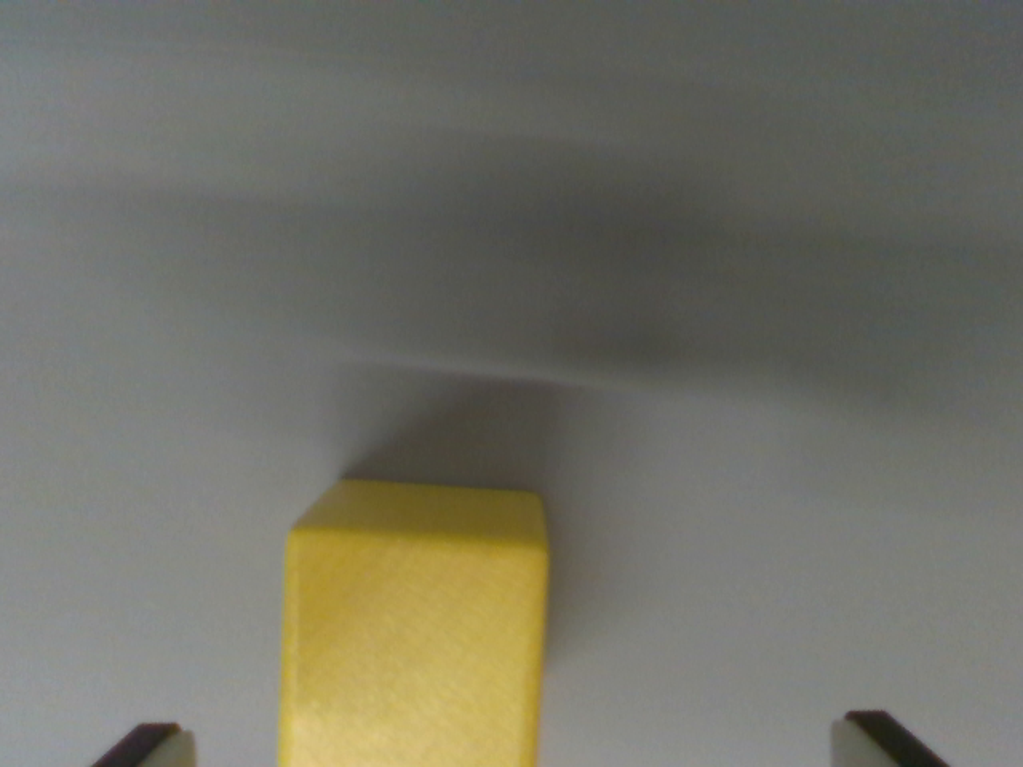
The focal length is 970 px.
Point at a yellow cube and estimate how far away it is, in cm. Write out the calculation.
Pixel: (417, 582)
Endpoints: (283, 622), (542, 629)
Span in the image = sqrt((542 - 283)**2 + (629 - 622)**2) = 259 px
Real span ~ 4.3 cm
Depth = focal length * real span / span in the image = 970 * 4.3 / 259 = 16.1 cm
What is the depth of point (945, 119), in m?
0.197
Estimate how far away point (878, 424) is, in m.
0.205
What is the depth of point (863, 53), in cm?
19.6
